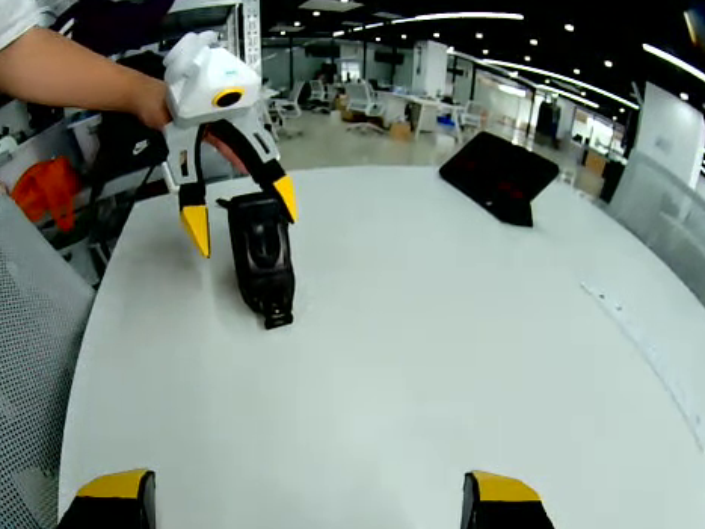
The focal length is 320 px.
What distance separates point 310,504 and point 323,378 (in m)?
0.089

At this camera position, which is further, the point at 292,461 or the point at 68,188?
the point at 68,188

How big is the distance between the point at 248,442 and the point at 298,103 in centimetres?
534.1

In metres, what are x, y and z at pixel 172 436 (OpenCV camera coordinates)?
(-0.112, 0.106, 0.157)

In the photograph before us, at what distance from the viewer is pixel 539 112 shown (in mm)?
4509

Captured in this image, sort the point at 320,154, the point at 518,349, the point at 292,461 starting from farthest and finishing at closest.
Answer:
the point at 320,154 → the point at 518,349 → the point at 292,461

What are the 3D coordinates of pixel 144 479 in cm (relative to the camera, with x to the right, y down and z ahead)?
(-6.2, 6.4, 6.5)

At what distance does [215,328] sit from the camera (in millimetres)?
239

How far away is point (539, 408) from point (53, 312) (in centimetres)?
43.5

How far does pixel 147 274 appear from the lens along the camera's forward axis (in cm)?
29.4

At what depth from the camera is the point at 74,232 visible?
1.015 m

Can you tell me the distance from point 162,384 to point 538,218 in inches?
24.04

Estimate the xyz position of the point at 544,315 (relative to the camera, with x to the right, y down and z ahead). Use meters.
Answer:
(0.205, 0.044, 0.293)

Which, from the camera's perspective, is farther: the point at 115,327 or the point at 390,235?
the point at 390,235

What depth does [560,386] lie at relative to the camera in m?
0.218

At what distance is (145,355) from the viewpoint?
20.6 centimetres

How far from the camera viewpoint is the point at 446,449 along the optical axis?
0.172 metres

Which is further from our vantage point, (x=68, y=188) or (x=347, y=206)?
(x=68, y=188)

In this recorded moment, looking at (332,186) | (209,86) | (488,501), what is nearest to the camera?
(488,501)

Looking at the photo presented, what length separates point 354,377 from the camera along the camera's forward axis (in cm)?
21.4

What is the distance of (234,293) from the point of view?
0.277 meters

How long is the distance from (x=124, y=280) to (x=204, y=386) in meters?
0.185

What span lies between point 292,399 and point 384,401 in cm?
6.2
